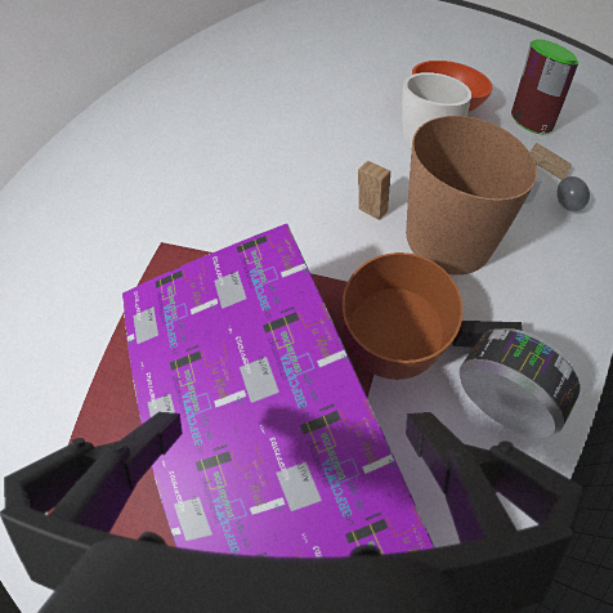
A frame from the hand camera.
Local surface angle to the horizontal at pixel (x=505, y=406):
90°
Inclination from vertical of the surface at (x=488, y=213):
2°
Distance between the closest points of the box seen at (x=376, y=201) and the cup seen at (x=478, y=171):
2 cm
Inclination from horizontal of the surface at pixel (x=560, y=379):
17°
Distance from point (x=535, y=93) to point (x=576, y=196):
16 cm
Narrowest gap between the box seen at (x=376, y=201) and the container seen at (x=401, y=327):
7 cm
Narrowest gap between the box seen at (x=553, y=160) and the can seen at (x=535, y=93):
4 cm
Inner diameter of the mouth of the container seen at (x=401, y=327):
8 cm
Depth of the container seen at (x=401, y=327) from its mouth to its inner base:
5 cm
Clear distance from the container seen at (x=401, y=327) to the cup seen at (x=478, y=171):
3 cm
